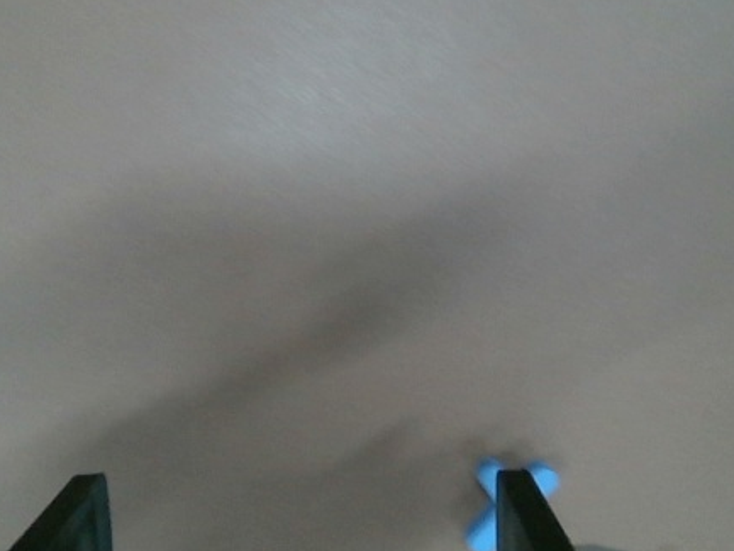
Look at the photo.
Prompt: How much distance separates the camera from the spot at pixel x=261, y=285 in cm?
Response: Its depth is about 21.0 centimeters.

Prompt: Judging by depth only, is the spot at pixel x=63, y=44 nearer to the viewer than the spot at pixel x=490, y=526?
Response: yes

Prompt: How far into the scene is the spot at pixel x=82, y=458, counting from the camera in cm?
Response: It's roughly 21.4 centimeters from the lens.

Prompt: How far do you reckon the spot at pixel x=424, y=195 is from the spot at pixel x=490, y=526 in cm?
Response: Straight line: 11.6 centimeters.

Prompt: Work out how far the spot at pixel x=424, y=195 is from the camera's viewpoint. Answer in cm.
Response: The spot at pixel x=424, y=195 sits about 21.0 centimeters away.

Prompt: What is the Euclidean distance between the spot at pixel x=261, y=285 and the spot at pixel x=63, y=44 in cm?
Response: It's about 9.5 centimeters.

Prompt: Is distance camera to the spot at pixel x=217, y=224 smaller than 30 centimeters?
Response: yes

